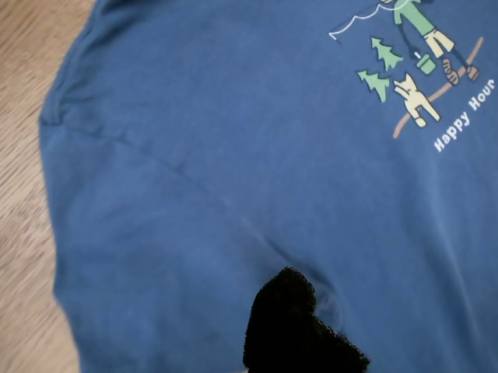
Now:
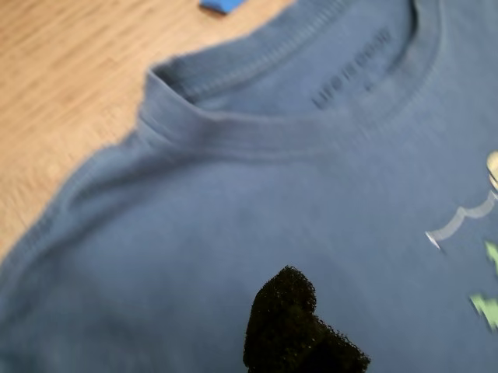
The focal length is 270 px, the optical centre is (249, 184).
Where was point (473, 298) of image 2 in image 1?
[359, 72]
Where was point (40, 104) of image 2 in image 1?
out of view
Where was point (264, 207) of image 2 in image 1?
[218, 19]
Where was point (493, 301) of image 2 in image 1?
[375, 75]
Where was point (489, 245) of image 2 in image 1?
[373, 39]
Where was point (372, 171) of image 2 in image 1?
out of view
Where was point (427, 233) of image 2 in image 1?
[329, 31]
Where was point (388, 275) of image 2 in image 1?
[302, 59]
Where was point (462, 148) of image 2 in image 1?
out of view
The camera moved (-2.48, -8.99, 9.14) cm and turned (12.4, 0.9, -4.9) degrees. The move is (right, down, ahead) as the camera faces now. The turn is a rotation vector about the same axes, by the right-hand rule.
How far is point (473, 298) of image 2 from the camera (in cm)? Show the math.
In image 1: (359, 72)
Lens distortion: small
Corrected for the turn = (359, 72) rotated by (-12.4, -0.9, 4.9) degrees = (354, 145)
Disparity in y = 145 − 298 = -153 px
Pixels from centre = 145 − 184 = -39 px
Depth = (focal length × move down − pixels from centre × move ahead) / disparity = (270 × (-8.99) − (-39) × 9.14) / (-153) = (-2427.3 − (-356.46)) / (-153) = -2070.84 / (-153) = 13.5 cm
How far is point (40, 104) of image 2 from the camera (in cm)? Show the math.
In image 1: out of view, so can't triangulate
Estimated depth ≈ 12.1 cm
